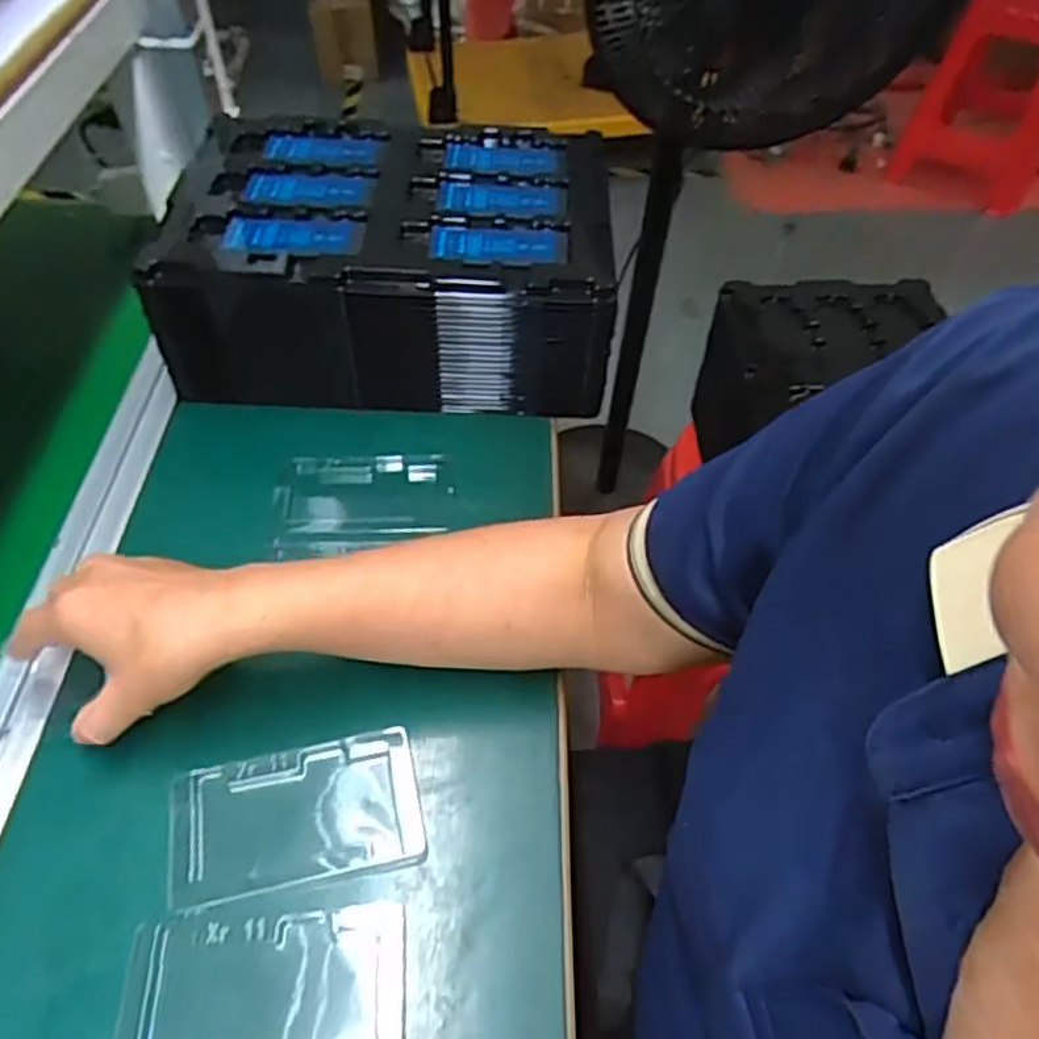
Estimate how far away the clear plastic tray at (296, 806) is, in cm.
42.1
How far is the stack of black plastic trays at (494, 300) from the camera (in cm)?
64.5
